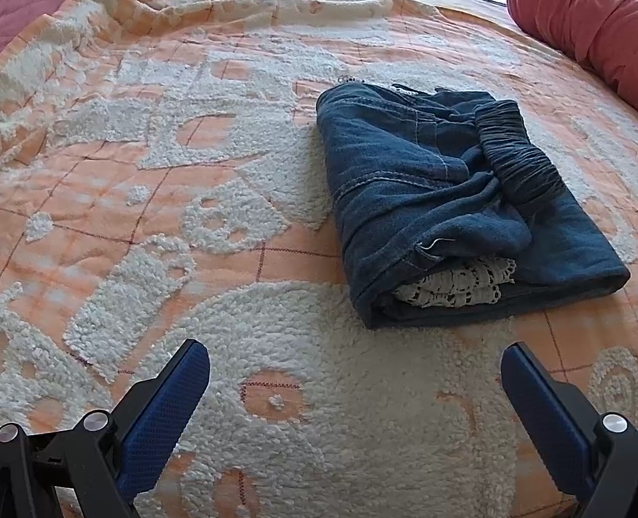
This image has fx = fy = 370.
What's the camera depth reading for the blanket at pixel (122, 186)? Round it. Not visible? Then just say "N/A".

roughly 9 inches

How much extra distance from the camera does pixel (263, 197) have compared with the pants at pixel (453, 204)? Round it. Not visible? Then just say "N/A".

roughly 3 inches

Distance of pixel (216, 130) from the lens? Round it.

roughly 11 inches

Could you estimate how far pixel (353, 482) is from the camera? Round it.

roughly 5 inches

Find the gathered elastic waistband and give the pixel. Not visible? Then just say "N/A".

(519, 156)

